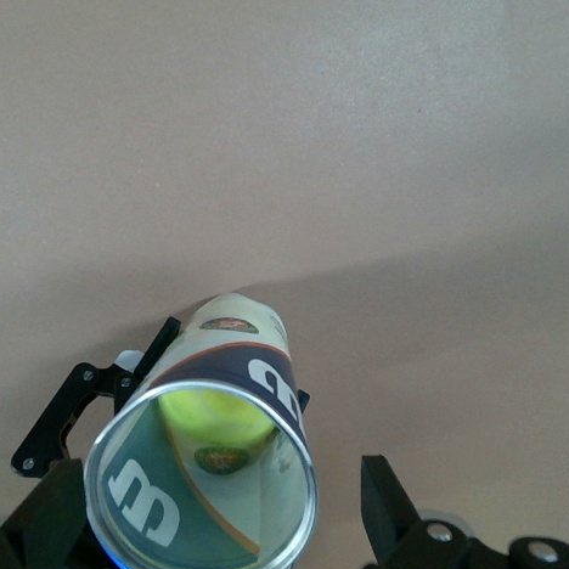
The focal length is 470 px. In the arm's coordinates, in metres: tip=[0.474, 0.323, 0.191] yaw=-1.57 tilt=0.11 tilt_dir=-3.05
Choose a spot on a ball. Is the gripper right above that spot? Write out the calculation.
Ball: pixel (217, 413)
Where the gripper would land: (228, 395)
Offset right in the picture ≈ -0.006 m
Offset up in the picture ≈ -0.010 m
Picture right, in the arm's axes = (cos(yaw), sin(yaw)) = (cos(-1.57), sin(-1.57)) = (0.001, -1.000)
Picture up, in the arm's axes = (-sin(yaw), cos(yaw)) = (1.000, 0.001)
Move = offset right × picture right + offset up × picture up = -0.006 × (0.001, -1.000) + (-0.010) × (1.000, 0.001) = (-0.010, 0.006) m
New position = tip + move = (0.474, 0.323) + (-0.010, 0.006) = (0.464, 0.329) m
Distance to move = √((-0.010)² + 0.006²) = 0.012 m
Lined up (within 0.02 m)? 0.012 < 0.02, so yes
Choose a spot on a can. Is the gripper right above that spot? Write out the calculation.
Can: pixel (229, 364)
Where the gripper would land: (228, 395)
Offset right in the picture ≈ 0.002 m
Offset up in the picture ≈ 0.032 m
Picture right, in the arm's axes = (cos(yaw), sin(yaw)) = (cos(-1.57), sin(-1.57)) = (0.001, -1.000)
Picture up, in the arm's axes = (-sin(yaw), cos(yaw)) = (1.000, 0.001)
Move = offset right × picture right + offset up × picture up = 0.002 × (0.001, -1.000) + 0.032 × (1.000, 0.001) = (0.032, -0.002) m
New position = tip + move = (0.474, 0.323) + (0.032, -0.002) = (0.506, 0.321) m
Distance to move = √(0.032² + (-0.002)²) = 0.032 m
Lined up (within 0.02 m)? 0.032 ≥ 0.02, so no
